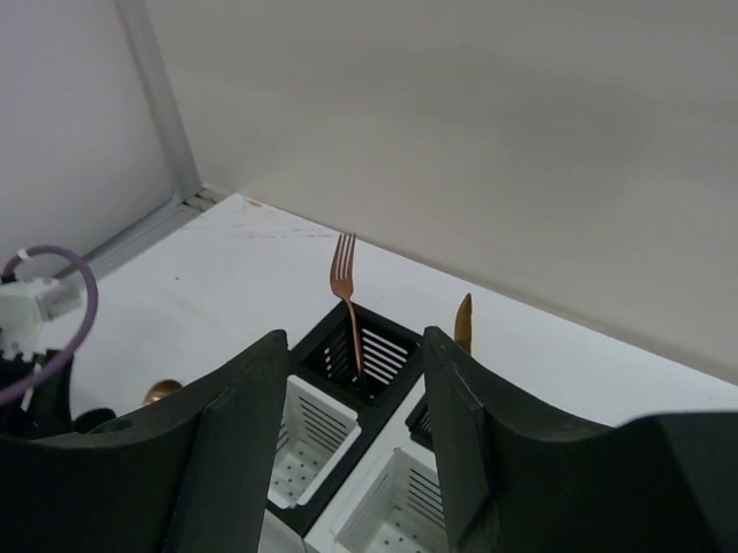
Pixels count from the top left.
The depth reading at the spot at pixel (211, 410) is 8 centimetres.
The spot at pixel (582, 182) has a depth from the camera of 48 centimetres.
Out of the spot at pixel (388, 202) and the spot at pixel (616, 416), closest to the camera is the spot at pixel (616, 416).
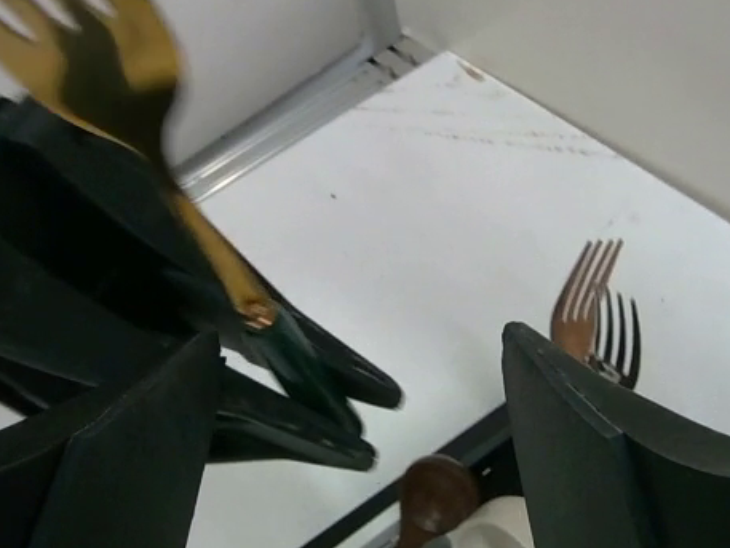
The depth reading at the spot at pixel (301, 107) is 71 centimetres.
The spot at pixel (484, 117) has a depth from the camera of 61 centimetres.
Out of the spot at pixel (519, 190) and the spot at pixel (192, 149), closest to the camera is the spot at pixel (519, 190).
